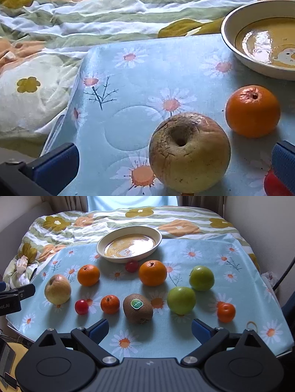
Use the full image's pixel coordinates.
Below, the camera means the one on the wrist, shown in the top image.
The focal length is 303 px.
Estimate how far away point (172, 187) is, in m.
0.25
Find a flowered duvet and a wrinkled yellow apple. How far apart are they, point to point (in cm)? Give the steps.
Flowered duvet: at (59, 15), depth ≈ 108.2 cm
Wrinkled yellow apple: at (189, 152), depth ≈ 23.8 cm
Gap across the image ≈ 54.3 cm
Depth gap = 108.2 - 23.8 = 84.4 cm
Total distance = √(gap across the image² + depth gap²) = √(54.3² + 84.4²) = 100.4 cm
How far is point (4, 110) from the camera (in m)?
0.68
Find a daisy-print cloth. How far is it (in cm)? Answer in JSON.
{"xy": [132, 96], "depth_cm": 39.1}
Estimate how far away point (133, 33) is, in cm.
90.5
